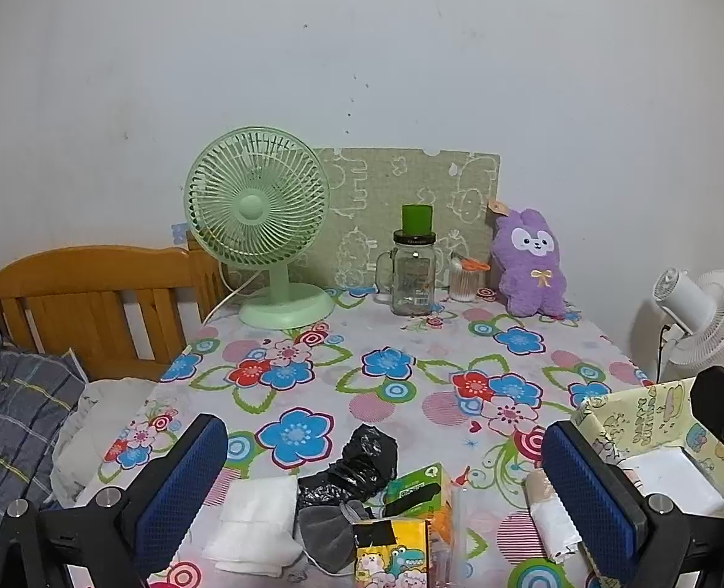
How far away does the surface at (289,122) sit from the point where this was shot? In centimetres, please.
66.6
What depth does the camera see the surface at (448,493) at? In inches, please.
10.1
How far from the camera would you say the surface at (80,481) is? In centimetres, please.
39.4
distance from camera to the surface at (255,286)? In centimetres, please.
78.5
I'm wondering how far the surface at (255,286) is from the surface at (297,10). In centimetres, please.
58.4
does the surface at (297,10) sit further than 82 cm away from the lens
no
